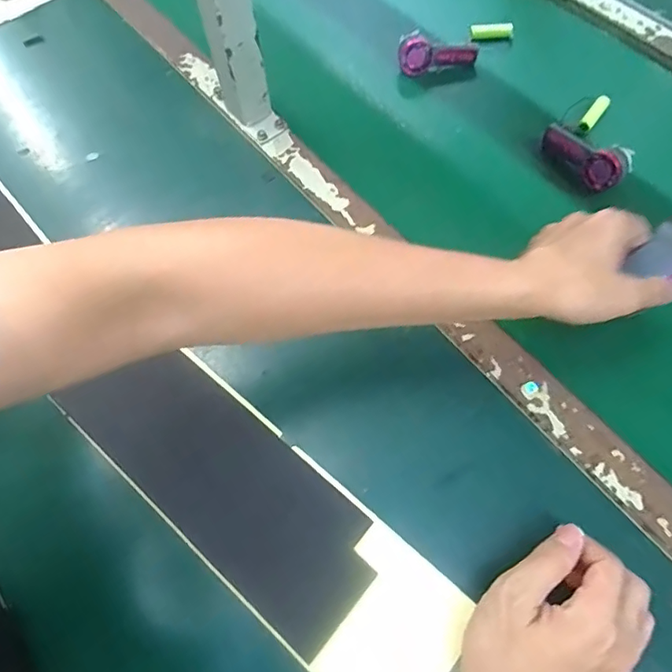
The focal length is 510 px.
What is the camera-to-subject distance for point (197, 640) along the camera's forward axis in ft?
1.233

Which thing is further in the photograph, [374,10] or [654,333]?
[374,10]

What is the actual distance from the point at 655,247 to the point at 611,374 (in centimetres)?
12.2

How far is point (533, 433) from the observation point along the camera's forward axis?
0.414 meters

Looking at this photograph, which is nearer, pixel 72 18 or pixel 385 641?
pixel 385 641

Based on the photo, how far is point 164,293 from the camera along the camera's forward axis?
0.281m

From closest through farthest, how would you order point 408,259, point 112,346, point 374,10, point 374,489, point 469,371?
1. point 112,346
2. point 408,259
3. point 374,489
4. point 469,371
5. point 374,10

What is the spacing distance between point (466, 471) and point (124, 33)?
68.9cm

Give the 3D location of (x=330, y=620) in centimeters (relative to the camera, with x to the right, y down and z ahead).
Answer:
(-0.4, 20.1, 36.1)

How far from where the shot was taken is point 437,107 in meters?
0.599

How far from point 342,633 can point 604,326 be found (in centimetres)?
35.6

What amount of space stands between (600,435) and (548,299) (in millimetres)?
135

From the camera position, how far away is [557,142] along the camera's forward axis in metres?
0.540

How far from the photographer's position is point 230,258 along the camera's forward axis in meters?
0.295

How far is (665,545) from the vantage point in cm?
37.6

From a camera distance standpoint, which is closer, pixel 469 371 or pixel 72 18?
pixel 469 371

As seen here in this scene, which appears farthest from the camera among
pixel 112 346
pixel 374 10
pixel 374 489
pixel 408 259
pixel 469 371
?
pixel 374 10

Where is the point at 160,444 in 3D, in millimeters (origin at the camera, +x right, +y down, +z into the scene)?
(-153, 95, 446)

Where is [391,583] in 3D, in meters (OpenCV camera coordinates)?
(0.040, 0.177, 0.365)

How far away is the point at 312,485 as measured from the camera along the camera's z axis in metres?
0.410

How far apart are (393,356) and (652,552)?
0.794 feet

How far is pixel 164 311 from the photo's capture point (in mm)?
284

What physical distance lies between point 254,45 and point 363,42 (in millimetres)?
210
